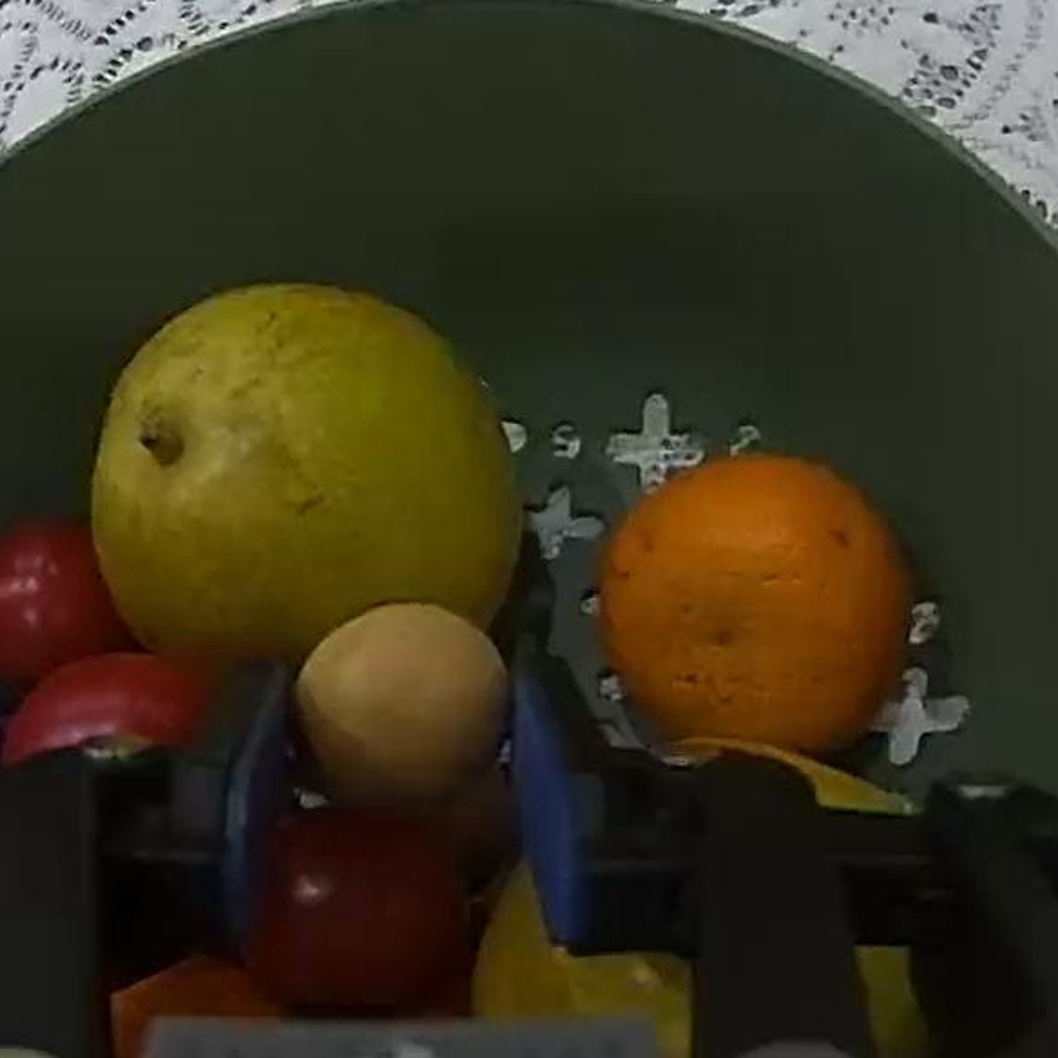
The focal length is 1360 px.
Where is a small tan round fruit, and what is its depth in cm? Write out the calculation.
Pixel: (399, 700)
Edge pixels: (402, 604), (402, 808)
Apparent size = 808 - 604 = 204 px
Physical size ~ 2.2 cm
Depth = focal length * physical size / apparent size = 1360 * 2.2 / 204 = 14.7 cm
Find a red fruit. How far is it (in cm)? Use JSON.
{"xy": [37, 609], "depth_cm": 19.4}
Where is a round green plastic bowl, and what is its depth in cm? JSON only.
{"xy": [680, 241], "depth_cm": 19.3}
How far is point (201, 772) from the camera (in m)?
0.106
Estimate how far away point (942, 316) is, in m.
0.159
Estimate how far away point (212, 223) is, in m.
0.204
